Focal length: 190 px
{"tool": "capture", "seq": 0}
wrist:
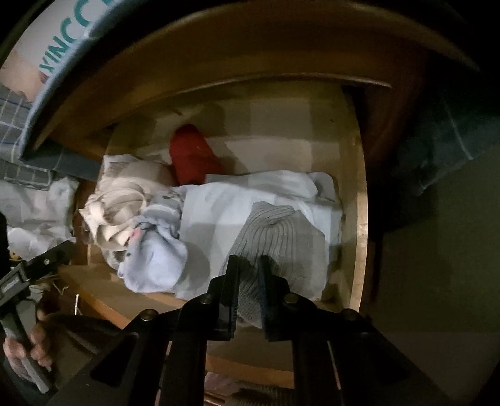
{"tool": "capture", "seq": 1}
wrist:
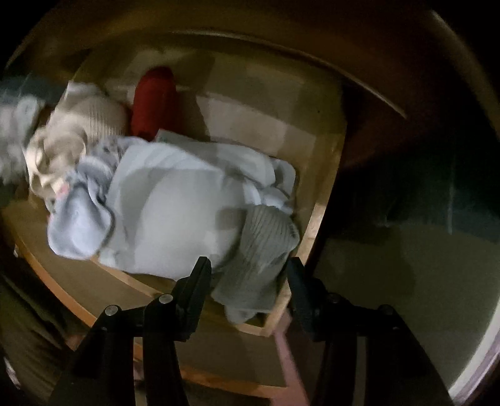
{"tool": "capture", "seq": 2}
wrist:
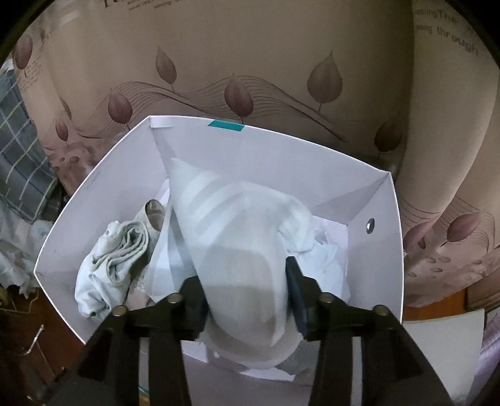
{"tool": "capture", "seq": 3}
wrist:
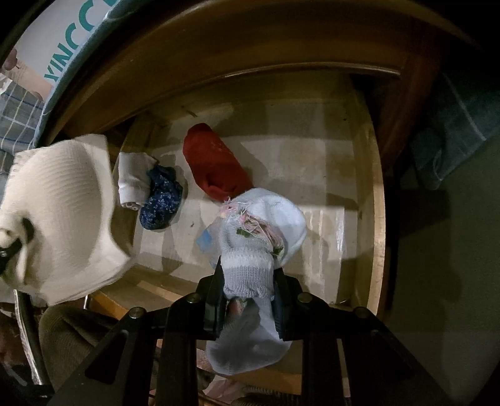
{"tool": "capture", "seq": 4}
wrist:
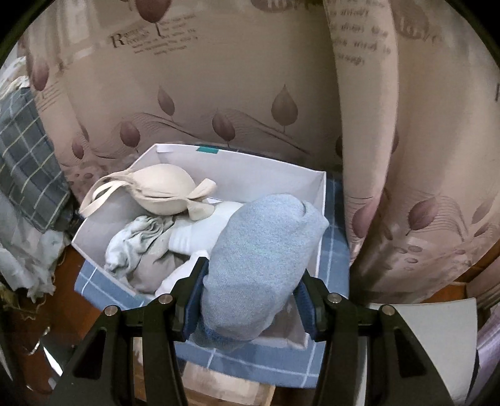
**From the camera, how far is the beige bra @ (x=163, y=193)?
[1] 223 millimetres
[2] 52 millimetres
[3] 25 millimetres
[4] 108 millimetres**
1

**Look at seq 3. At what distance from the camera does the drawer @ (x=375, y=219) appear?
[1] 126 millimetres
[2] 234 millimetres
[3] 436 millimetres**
1

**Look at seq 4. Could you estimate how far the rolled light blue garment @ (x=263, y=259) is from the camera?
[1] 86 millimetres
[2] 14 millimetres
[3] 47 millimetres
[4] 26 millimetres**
1

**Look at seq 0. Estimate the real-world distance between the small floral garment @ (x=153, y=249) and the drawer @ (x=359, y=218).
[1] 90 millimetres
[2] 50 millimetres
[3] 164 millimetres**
3

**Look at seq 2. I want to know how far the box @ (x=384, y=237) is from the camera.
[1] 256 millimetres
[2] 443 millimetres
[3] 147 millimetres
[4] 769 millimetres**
3

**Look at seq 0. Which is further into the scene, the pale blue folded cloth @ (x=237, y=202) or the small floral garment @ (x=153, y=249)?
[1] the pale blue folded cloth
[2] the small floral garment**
1

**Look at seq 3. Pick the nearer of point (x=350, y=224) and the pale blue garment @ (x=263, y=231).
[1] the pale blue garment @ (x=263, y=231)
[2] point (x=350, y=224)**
1

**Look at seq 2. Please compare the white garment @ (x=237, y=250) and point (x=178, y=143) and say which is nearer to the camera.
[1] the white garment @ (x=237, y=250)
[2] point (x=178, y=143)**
1

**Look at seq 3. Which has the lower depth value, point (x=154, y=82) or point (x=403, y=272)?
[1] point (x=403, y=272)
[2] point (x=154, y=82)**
2

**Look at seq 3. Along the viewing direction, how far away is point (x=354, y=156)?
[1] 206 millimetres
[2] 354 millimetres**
1

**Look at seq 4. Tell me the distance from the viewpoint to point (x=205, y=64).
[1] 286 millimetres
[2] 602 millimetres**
1

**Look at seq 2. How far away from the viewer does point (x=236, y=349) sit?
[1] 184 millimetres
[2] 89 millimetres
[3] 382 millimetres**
2

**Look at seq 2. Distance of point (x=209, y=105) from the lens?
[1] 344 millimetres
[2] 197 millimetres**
1

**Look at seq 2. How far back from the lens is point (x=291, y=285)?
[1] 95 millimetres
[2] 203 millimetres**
1

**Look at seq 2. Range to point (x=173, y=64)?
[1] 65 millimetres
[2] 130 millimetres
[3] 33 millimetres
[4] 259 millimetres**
4

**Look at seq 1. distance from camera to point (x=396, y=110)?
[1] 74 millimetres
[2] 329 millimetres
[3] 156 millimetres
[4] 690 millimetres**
1

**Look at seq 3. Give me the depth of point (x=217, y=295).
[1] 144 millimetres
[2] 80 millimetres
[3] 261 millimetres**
2

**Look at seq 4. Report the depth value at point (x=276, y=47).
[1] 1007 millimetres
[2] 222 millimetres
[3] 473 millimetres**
2

